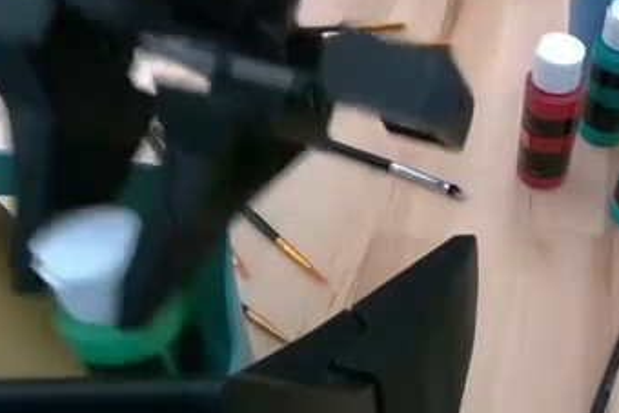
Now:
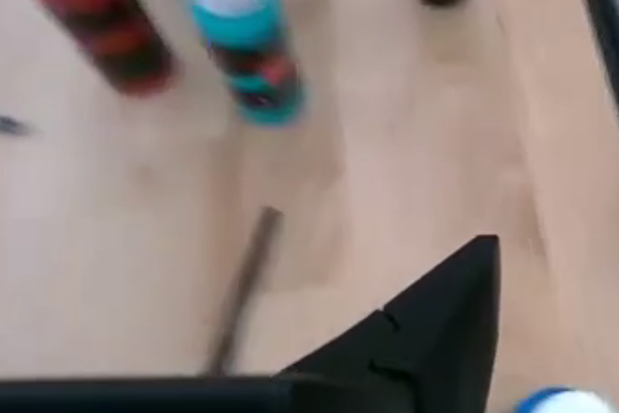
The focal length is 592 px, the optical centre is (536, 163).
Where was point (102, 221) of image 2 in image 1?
[511, 276]
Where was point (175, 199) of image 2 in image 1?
[563, 272]
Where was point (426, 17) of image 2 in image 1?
out of view
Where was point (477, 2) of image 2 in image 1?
out of view
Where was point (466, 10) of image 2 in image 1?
out of view
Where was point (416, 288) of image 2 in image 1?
on the gripper
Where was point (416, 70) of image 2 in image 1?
out of view
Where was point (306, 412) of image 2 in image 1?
on the gripper
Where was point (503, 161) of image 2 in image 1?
out of view
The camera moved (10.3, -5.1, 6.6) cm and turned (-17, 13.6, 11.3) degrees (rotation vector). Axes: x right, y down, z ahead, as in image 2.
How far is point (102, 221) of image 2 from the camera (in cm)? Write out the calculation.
In image 1: (511, 276)
Lens distortion: small
Corrected for the turn = (511, 276) rotated by (17, -13.6, -11.3) degrees = (373, 117)
Shift in x = 373 − 102 = 271 px
Pixels from centre = 373 − 536 = -163 px
Depth = (focal length × move right − pixels from centre × move ahead) / shift = (592 × 10.3 − (-163) × 6.6) / 271 = (6097.6 − (-1075.8)) / 271 = 7173.4 / 271 = 26.5 cm
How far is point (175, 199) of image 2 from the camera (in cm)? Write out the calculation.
In image 1: (563, 272)
Lens distortion: small
Corrected for the turn = (563, 272) rotated by (17, -13.6, -11.3) degrees = (425, 102)
Shift in x = 425 − 175 = 250 px
Pixels from centre = 425 − 536 = -111 px
Depth = (focal length × move right − pixels from centre × move ahead) / shift = (592 × 10.3 − (-111) × 6.6) / 250 = (6097.6 − (-732.6)) / 250 = 6830.2 / 250 = 27.3 cm
